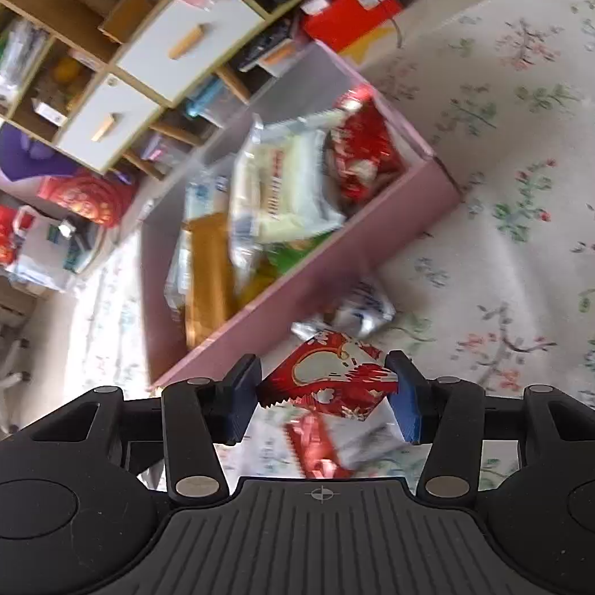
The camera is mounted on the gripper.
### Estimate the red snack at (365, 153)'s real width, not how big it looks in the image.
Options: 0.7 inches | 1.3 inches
1.3 inches

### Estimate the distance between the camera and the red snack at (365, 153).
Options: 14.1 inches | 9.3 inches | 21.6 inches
9.3 inches

